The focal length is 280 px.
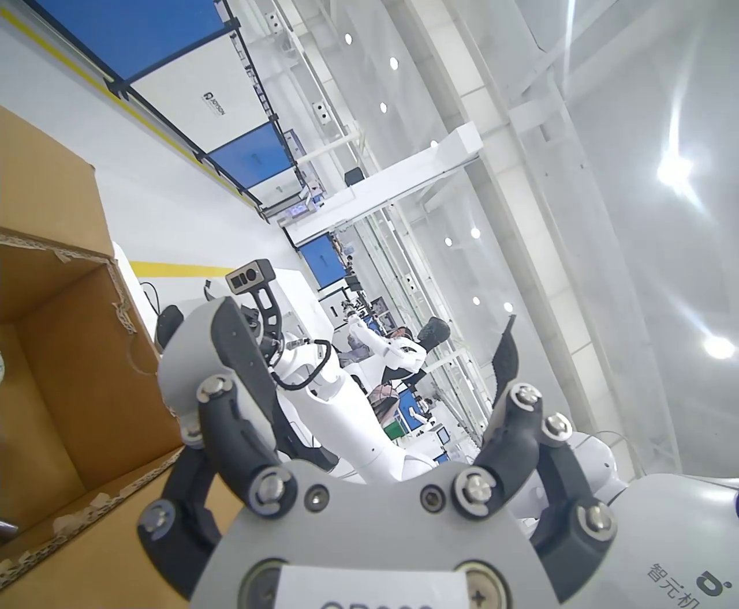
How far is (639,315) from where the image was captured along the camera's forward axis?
22.539 feet

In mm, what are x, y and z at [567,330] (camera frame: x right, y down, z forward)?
(5750, 769, 8193)

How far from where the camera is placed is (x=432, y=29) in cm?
667.9

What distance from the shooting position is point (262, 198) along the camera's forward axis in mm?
5368

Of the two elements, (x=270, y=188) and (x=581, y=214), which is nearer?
(x=270, y=188)

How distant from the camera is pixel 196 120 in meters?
2.778

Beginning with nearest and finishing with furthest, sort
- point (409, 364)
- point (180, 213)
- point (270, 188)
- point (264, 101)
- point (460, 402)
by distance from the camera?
point (409, 364)
point (180, 213)
point (264, 101)
point (270, 188)
point (460, 402)

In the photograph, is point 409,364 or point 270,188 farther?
point 270,188

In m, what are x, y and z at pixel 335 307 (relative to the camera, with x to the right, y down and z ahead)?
(-0.456, 0.030, 3.073)

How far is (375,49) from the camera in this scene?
7.553 m

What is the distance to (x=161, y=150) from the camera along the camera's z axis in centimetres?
249.0

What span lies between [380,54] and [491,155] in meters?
4.363

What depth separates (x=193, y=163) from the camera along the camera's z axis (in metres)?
3.192

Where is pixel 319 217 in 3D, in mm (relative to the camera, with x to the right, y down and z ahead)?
(-1573, -2438, 7605)

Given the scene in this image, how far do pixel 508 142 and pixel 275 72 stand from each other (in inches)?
263.72

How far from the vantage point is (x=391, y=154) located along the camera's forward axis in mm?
8941

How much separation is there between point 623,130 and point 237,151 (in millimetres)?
8046

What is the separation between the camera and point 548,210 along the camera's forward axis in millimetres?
7799

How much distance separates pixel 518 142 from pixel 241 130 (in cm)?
755.0

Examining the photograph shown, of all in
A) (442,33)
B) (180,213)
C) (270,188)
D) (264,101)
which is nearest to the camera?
(180,213)

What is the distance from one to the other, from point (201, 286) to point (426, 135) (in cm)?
884.5

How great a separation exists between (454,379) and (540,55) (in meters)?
9.115

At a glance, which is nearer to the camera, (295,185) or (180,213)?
(180,213)
